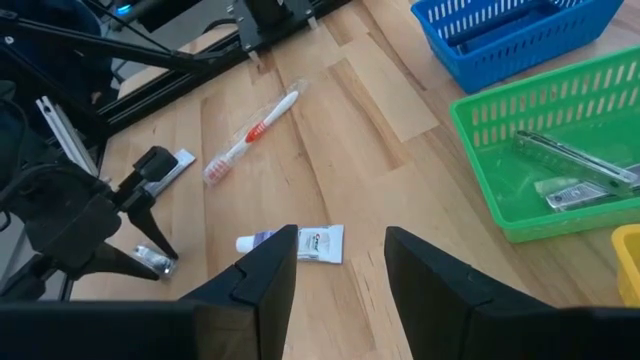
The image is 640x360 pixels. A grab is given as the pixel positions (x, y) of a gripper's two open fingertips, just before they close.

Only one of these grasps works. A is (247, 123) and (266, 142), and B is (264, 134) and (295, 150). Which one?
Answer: A

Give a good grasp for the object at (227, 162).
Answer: [[243, 130], [261, 143]]

